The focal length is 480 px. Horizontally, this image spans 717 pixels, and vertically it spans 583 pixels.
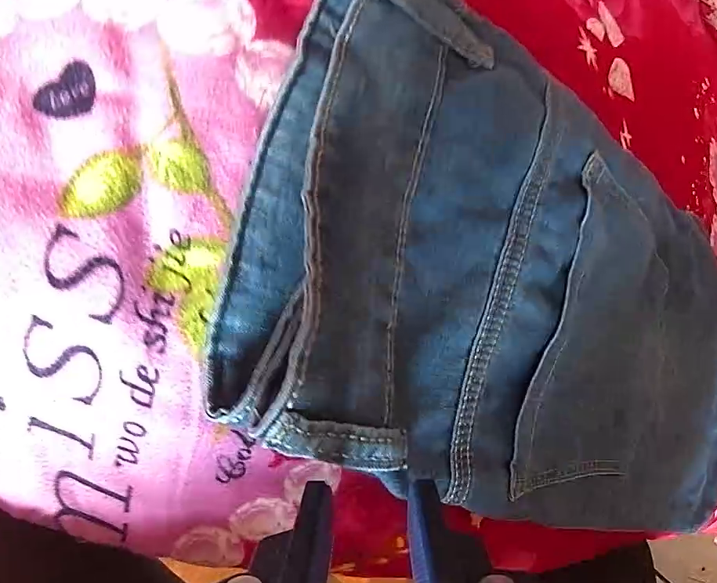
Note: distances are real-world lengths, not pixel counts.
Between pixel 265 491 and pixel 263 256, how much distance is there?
0.08 metres

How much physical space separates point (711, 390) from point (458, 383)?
0.36 meters

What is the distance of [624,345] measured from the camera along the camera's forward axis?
23.9 centimetres

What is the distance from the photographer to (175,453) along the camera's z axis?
13.2cm

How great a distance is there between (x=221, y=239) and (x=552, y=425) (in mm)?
165

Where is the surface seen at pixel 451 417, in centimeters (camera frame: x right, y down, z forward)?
(3.4, 4.5, 16.9)

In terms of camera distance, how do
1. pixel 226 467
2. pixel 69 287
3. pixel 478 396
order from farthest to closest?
pixel 478 396 → pixel 226 467 → pixel 69 287

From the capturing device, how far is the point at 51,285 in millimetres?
109

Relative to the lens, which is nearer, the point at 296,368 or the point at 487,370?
the point at 296,368

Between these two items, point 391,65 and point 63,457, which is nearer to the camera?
point 63,457

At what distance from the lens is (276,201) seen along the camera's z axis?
136mm

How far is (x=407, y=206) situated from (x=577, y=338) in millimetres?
110

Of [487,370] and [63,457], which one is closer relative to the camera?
[63,457]

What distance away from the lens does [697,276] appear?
0.29 m

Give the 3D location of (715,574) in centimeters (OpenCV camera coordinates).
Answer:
(109.5, 80.4, 97.5)

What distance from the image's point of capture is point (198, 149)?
0.428ft

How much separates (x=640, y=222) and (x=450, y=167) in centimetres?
13.0

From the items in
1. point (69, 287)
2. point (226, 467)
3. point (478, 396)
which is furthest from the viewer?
point (478, 396)

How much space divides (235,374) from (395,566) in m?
0.12

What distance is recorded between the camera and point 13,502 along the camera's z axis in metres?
0.11

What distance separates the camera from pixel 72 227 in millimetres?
112

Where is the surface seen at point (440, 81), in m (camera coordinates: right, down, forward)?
(0.027, -0.073, 0.153)

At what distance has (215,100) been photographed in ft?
0.44
